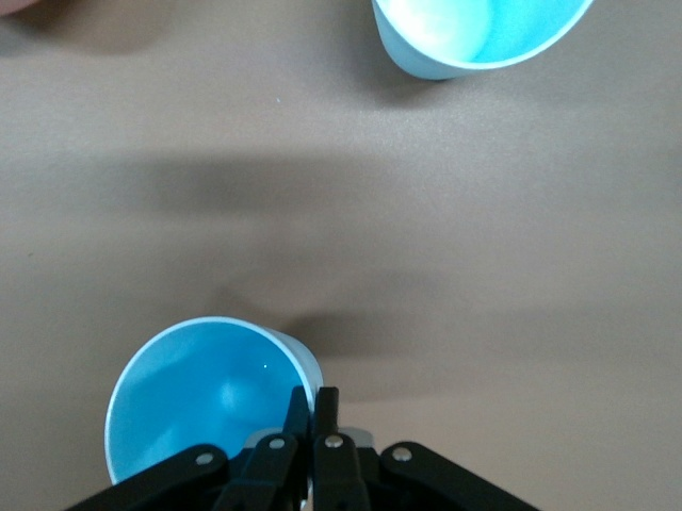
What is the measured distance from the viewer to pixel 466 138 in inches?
8.43

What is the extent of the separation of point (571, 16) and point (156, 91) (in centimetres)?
18.9

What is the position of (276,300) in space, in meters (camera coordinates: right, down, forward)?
(-0.039, 0.025, 0.238)

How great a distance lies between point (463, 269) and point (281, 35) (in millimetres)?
155

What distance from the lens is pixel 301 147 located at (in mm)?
217

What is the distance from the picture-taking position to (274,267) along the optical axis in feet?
0.77

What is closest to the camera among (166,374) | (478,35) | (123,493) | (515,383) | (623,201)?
(123,493)

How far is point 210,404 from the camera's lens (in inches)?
8.13

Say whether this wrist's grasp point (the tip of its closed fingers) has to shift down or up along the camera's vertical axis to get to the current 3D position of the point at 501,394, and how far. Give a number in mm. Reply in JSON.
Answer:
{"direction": "down", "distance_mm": 23}

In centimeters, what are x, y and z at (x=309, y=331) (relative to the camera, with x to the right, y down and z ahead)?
(-2.0, 4.4, 24.2)

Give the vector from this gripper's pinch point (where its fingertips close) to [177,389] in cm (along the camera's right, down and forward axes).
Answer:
(-6.3, -0.1, 1.9)

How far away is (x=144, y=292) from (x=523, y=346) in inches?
8.81

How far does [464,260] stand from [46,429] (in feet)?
0.92

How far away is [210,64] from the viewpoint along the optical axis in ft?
0.69

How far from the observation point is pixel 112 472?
0.15m

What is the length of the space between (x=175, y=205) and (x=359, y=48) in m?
0.13

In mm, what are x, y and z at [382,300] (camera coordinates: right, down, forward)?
(22, 25, 236)

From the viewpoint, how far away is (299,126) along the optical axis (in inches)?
8.46

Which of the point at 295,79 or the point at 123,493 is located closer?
the point at 123,493

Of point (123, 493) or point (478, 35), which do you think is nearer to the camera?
point (123, 493)

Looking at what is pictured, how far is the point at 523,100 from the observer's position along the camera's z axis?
0.21 meters

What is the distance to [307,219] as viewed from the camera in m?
0.23

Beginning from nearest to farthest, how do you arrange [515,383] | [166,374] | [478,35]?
[166,374] < [478,35] < [515,383]

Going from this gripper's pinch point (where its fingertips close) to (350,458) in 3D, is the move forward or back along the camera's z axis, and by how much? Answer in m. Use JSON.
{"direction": "back", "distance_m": 0.055}

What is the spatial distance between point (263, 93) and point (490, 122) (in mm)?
118

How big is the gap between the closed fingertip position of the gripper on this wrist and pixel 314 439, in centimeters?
4.0

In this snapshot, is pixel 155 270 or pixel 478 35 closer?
pixel 478 35
